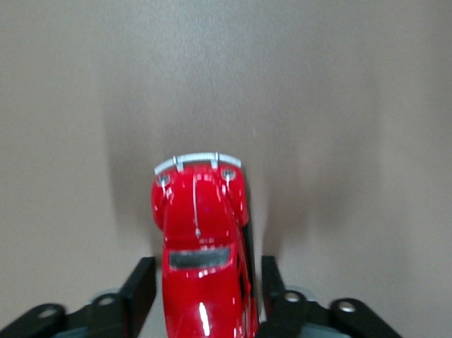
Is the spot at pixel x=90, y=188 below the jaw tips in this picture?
No.
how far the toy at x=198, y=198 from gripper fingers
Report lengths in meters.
0.056 m.
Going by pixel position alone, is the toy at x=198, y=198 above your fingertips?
Yes.
